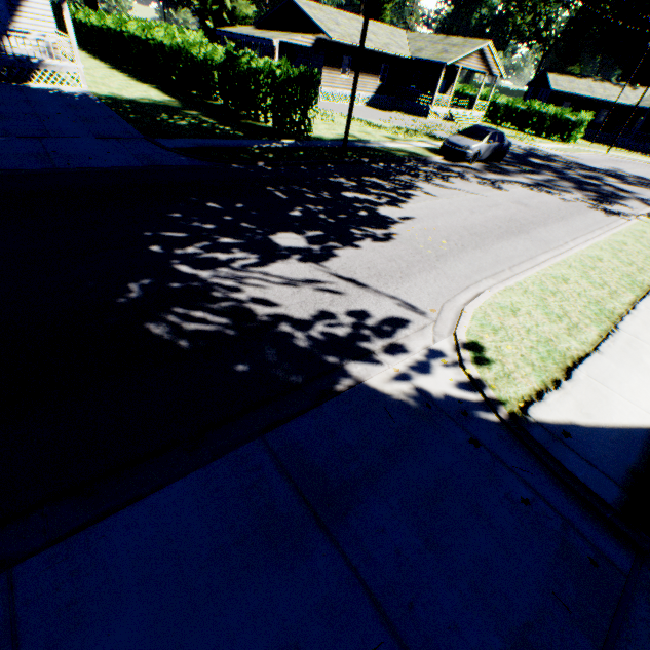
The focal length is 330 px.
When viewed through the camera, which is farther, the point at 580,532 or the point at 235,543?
the point at 580,532

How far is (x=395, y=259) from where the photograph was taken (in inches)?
299

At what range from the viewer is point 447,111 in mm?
33957

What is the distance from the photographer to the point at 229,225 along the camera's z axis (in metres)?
7.58

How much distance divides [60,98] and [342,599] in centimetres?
2135

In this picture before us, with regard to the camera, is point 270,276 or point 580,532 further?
point 270,276

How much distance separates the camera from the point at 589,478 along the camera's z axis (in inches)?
149

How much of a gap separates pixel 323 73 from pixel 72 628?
35.8m

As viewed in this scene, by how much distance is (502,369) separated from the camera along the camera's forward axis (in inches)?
198

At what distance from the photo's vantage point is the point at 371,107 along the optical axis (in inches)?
1315

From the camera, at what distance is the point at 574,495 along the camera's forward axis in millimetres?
3645

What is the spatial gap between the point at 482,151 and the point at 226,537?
20849 mm

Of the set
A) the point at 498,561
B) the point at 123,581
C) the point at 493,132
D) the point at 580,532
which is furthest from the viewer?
the point at 493,132

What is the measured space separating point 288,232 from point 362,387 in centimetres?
471

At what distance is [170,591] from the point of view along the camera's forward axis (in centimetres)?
249

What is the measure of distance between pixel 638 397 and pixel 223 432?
238 inches

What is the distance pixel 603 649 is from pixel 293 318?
15.4 feet

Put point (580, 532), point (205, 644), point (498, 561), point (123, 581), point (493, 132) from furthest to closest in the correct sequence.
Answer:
point (493, 132), point (580, 532), point (498, 561), point (123, 581), point (205, 644)

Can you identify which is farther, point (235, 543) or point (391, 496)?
point (391, 496)

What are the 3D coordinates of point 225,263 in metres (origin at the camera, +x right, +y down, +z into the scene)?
(-1.91, -1.18, 6.27)

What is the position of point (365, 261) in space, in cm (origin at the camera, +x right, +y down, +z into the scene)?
(87, -141, 724)

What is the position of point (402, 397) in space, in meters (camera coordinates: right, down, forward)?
(1.02, 0.97, 4.36)

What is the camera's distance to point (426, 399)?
4393 millimetres
